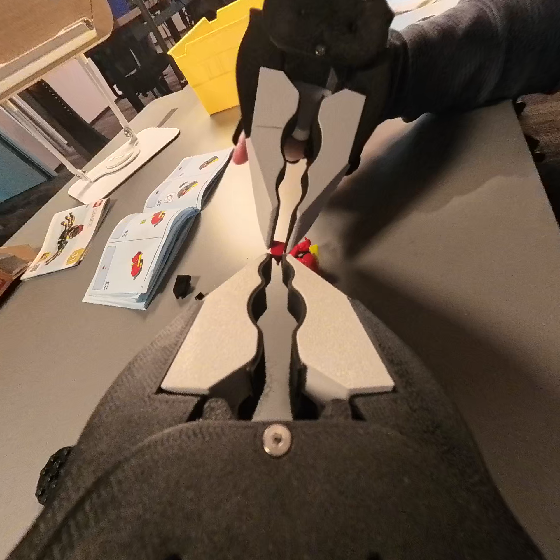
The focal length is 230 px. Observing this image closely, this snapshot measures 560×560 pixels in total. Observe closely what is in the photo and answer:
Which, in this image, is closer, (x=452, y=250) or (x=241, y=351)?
(x=241, y=351)

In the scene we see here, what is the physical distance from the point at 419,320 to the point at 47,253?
482 millimetres

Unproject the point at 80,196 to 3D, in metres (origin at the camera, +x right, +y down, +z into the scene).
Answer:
(-0.370, -0.155, 0.437)

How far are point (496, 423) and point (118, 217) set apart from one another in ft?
1.475

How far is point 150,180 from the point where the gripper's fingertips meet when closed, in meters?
0.351

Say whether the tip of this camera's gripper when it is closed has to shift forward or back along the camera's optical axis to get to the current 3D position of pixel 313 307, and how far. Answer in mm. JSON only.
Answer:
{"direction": "back", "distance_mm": 60}

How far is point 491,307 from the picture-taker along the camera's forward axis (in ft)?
0.454

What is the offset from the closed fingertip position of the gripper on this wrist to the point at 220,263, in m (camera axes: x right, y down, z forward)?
(-0.059, -0.001, 0.078)

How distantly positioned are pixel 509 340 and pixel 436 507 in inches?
5.11

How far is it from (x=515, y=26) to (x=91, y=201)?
1.849 ft

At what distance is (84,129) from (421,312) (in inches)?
120.85

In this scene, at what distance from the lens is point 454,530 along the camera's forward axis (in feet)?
0.129

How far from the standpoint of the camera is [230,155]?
342 mm

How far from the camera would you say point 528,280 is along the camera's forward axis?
14.0 centimetres

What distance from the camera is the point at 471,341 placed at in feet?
0.435

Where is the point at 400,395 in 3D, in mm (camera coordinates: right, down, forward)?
(32, 31, 63)

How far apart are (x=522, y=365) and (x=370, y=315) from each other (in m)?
0.100

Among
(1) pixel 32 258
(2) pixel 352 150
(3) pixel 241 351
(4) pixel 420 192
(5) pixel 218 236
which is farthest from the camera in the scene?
(1) pixel 32 258

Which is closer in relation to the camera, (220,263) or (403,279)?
(403,279)

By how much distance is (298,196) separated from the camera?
248mm

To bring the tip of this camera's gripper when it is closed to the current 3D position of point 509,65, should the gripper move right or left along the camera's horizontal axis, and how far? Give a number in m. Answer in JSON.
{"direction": "right", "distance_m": 0.196}

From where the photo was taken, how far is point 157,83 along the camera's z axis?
7.479ft

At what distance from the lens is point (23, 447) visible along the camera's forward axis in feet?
0.612

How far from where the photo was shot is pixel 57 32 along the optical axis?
35.0cm

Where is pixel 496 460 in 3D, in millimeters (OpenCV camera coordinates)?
(97, 81, 106)

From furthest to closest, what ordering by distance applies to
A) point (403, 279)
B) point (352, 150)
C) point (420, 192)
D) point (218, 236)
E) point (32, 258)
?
point (32, 258) > point (218, 236) > point (420, 192) > point (403, 279) > point (352, 150)

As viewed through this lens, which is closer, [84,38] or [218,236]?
[218,236]
